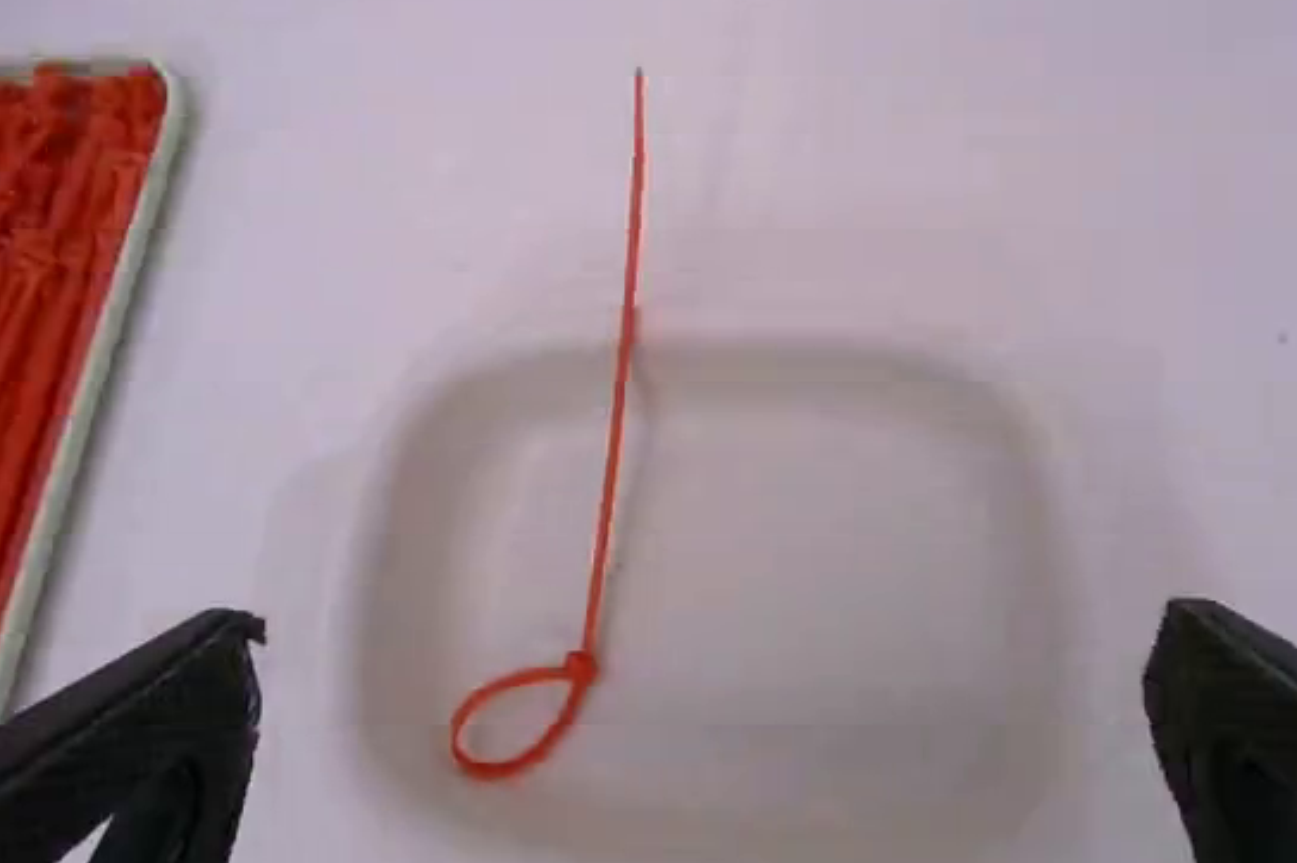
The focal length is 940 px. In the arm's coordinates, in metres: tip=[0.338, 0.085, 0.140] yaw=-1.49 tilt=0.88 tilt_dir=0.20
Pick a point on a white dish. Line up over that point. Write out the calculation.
White dish: pixel (990, 449)
Spot straight below the gripper: (806, 704)
Gap right in the image: about 0.054 m
Gap up in the image: about 0.065 m
Image right, in the arm's axes = (cos(yaw), sin(yaw)) = (cos(-1.49), sin(-1.49)) = (0.081, -0.997)
Image up, in the arm's axes = (-sin(yaw), cos(yaw)) = (0.997, 0.081)
Move = gap right * image right + gap up * image up = 0.054 * (0.081, -0.997) + 0.065 * (0.997, 0.081) = (0.069, -0.049) m
Goal = tip + move = (0.338, 0.085) + (0.069, -0.049) = (0.407, 0.036) m
Distance to move = sqrt(0.069^2 + (-0.049)^2) = 0.085 m
Lined up before the move (within 0.02 m)? 0.085 >= 0.02, so no
